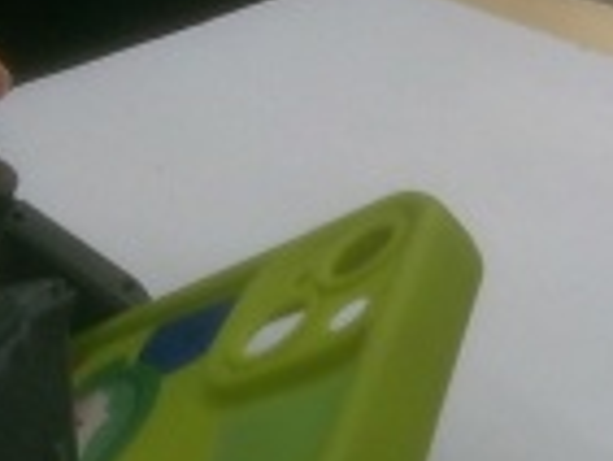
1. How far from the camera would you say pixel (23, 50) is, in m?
Around 1.064 m
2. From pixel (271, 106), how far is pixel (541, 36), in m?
Around 0.155 m
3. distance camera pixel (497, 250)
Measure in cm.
Around 35.5 cm
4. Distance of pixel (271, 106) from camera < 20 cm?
No
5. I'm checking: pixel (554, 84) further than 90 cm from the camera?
No
